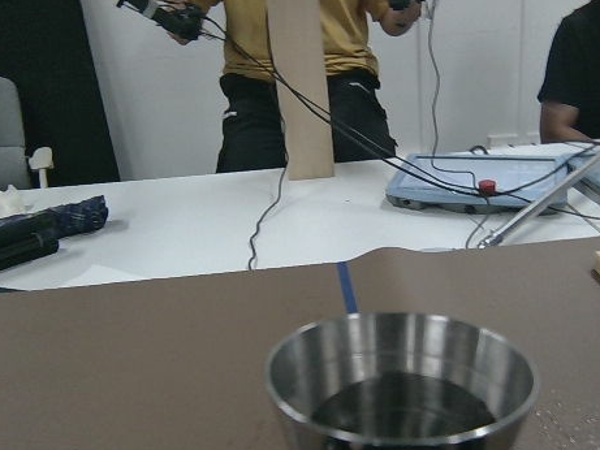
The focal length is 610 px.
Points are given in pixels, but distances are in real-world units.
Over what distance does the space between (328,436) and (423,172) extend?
1027 millimetres

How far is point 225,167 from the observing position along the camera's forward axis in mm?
1475

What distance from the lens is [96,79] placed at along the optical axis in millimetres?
2240

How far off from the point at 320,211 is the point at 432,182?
197mm

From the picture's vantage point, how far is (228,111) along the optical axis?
61.73 inches

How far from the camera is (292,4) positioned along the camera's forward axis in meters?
1.10

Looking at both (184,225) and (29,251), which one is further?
(184,225)

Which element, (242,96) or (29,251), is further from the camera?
(242,96)

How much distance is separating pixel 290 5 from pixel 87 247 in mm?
547

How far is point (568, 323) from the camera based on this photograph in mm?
480

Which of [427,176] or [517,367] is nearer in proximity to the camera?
[517,367]

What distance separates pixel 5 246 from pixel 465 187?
713 millimetres

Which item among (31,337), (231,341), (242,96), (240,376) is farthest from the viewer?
(242,96)

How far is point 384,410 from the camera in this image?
0.13 metres

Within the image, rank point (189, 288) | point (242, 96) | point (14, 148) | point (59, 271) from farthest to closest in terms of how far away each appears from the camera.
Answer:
point (14, 148) → point (242, 96) → point (59, 271) → point (189, 288)

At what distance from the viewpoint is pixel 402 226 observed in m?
0.95

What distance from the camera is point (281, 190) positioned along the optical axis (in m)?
1.17

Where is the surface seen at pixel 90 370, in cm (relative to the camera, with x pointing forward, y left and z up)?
(48.7, 16.5, -11.5)

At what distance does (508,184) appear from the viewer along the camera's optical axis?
1.00 meters

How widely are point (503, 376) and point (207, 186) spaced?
1135 mm

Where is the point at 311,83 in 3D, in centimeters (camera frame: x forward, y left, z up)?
(115.3, -2.3, 26.7)

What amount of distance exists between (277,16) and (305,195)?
1.070 ft

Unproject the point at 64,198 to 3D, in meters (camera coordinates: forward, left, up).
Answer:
(1.230, 0.463, 0.052)
